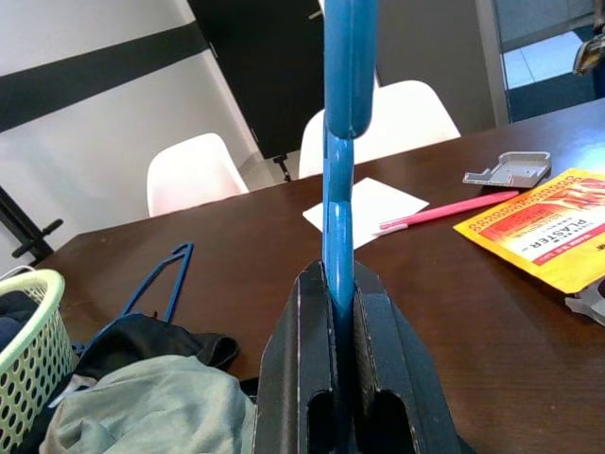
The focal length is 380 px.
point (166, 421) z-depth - 0.208 m
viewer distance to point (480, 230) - 0.333 m
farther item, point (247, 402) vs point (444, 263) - Point (444, 263)
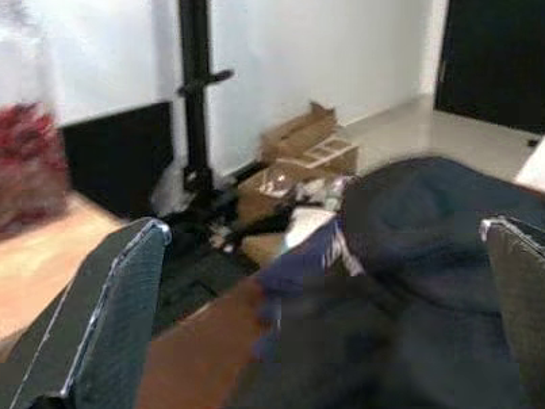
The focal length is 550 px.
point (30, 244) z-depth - 0.638 m
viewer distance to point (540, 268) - 0.089 m
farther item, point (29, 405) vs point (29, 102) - Point (29, 102)
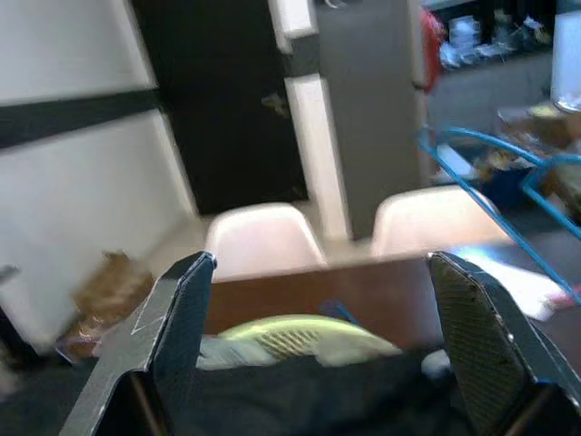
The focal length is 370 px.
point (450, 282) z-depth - 0.096 m
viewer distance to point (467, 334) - 0.088 m
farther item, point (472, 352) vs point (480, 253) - Point (480, 253)
